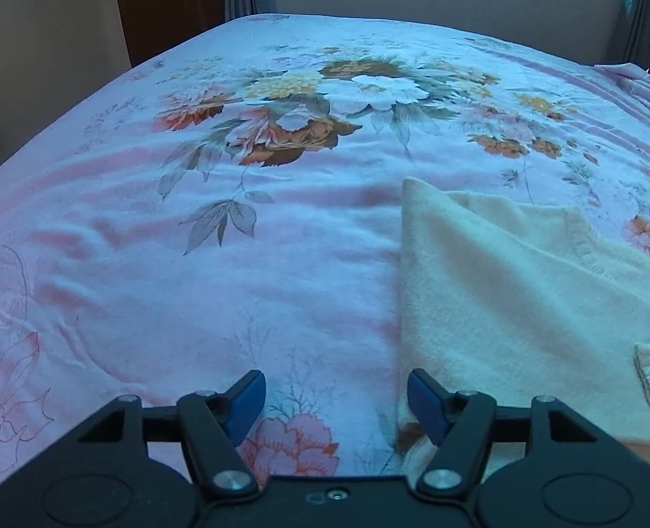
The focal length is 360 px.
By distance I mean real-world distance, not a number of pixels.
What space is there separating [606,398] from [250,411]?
0.560ft

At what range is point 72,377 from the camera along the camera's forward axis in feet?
0.538

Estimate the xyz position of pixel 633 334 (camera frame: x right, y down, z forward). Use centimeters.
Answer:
(18.7, 3.8, 15.3)

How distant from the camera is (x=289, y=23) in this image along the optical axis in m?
0.795

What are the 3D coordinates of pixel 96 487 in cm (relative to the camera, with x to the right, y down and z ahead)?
(-4.4, 4.1, 4.7)

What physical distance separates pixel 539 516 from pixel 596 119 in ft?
1.914

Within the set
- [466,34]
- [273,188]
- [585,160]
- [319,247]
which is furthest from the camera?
[466,34]

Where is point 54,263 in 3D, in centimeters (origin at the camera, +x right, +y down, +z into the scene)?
(-22.1, -0.6, 23.0)

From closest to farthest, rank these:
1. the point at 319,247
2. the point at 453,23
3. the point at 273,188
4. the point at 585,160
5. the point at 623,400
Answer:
the point at 623,400 < the point at 319,247 < the point at 273,188 < the point at 585,160 < the point at 453,23

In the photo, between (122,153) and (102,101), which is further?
(102,101)

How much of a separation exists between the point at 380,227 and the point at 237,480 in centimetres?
19.2

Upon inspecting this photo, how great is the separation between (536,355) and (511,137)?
0.261 meters

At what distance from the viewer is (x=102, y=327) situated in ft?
0.617

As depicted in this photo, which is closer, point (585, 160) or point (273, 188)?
point (273, 188)

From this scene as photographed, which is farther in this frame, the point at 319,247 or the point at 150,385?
the point at 319,247

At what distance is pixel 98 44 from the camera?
1.640 metres

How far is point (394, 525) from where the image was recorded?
0.151ft

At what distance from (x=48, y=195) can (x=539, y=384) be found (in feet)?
1.505

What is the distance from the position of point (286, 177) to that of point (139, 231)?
0.122 m

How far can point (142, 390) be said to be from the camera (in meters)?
0.159

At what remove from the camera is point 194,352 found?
175mm

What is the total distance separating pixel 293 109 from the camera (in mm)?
360

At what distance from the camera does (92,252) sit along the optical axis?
235mm
